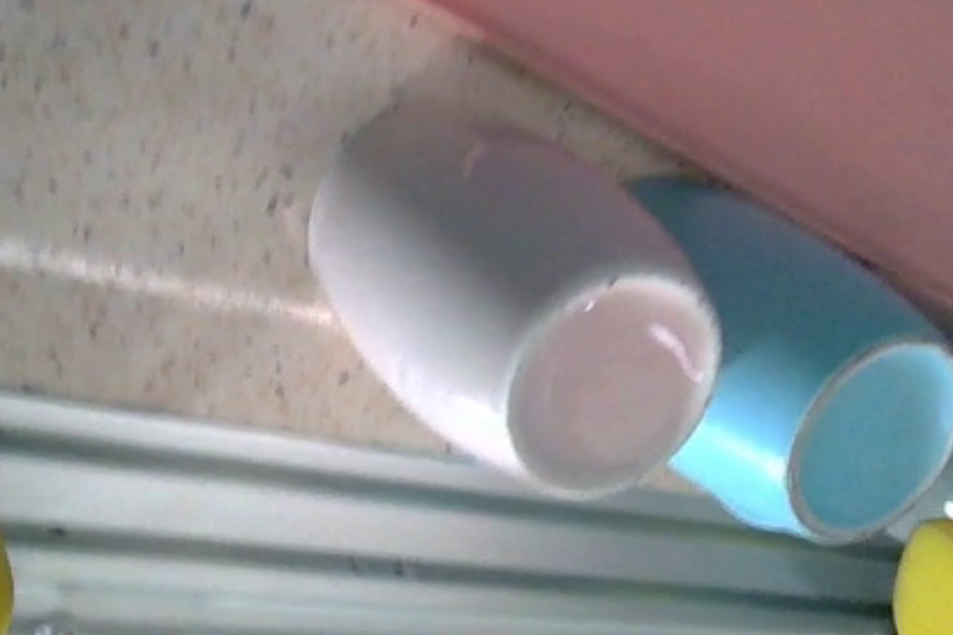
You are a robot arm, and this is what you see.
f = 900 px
> In the camera image, which side of the gripper is the aluminium rail @ x=393, y=488 on: left or right?
left
> With the aluminium rail @ x=393, y=488 as reference, answer right or left: where is the light blue mug @ x=806, y=398 in the image?
right
